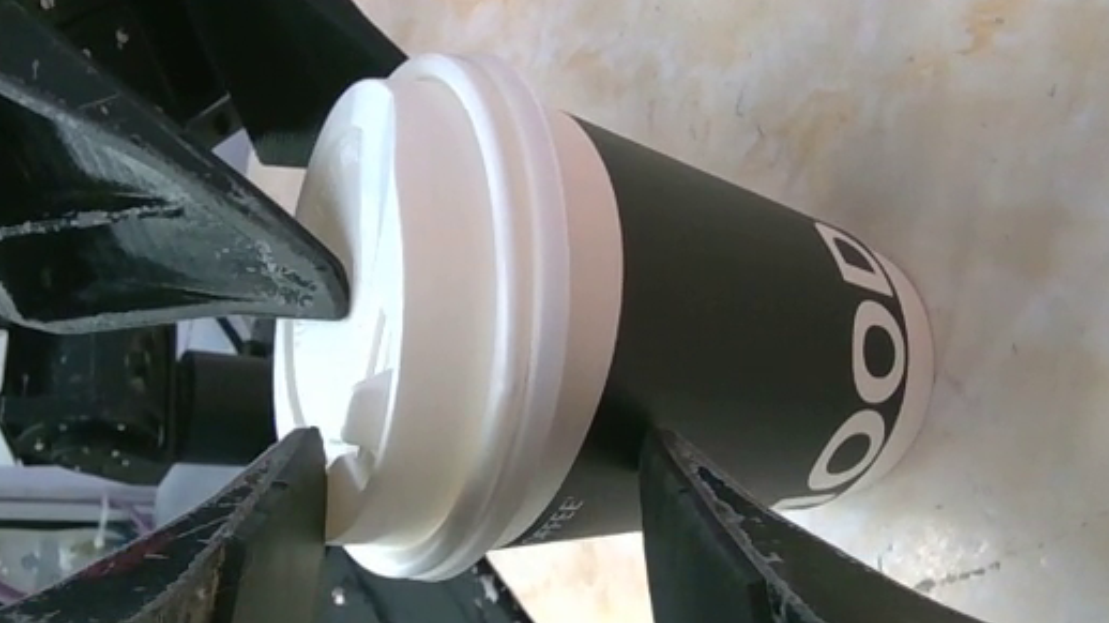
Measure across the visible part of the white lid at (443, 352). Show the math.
Actual size ≈ 8.1 cm
Edges: (410, 576), (488, 60)
Size in pixels = √((488 − 410)² + (576 − 60)²) = 522 px
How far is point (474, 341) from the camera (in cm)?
12.9
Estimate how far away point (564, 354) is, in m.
0.13
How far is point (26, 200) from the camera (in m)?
0.19
